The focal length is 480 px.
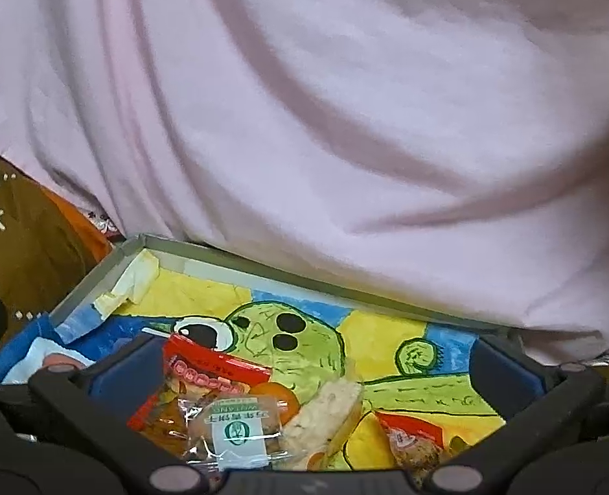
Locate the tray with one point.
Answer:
[311,287]

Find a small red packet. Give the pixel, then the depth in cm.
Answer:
(411, 441), 28.2 cm

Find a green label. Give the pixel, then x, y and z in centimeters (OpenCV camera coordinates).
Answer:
(239,431), at (-3.3, 9.3, 23.1)

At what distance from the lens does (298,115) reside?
38.5cm

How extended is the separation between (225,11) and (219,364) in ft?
0.963

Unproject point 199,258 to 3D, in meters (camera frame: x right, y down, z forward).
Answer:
(-0.095, 0.010, 0.428)

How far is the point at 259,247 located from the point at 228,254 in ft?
0.141

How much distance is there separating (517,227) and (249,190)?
22.3cm

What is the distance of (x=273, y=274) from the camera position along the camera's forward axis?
0.419 metres

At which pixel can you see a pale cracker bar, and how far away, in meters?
[326, 412], 0.280 meters

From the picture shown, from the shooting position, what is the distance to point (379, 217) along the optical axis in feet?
1.235

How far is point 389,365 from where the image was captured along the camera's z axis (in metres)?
0.370

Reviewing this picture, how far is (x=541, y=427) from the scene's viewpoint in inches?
2.66

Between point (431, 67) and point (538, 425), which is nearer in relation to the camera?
point (538, 425)

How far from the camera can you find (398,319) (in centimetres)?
40.6

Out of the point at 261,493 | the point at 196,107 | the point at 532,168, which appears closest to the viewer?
the point at 261,493

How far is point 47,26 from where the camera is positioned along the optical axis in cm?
39.0

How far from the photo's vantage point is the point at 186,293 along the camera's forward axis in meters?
0.416

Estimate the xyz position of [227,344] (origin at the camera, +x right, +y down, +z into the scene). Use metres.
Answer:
(-0.061, 0.076, 0.372)

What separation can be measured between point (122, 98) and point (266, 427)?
1.012 ft

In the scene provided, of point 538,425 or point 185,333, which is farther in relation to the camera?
point 185,333
